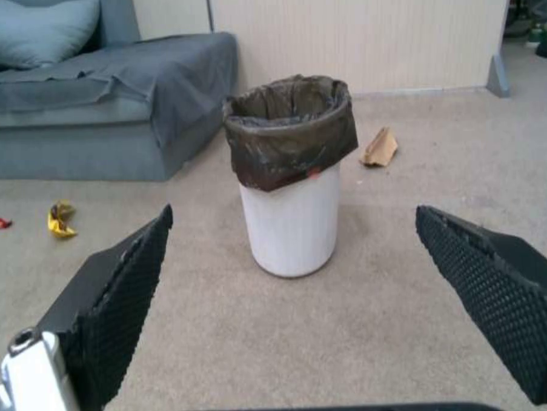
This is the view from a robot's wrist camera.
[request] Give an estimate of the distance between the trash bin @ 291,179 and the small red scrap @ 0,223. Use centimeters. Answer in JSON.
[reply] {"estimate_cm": 94.9}
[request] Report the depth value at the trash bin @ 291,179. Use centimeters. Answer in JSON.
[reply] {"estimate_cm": 52.0}
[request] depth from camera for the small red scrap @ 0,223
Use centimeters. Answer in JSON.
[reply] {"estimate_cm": 89.2}
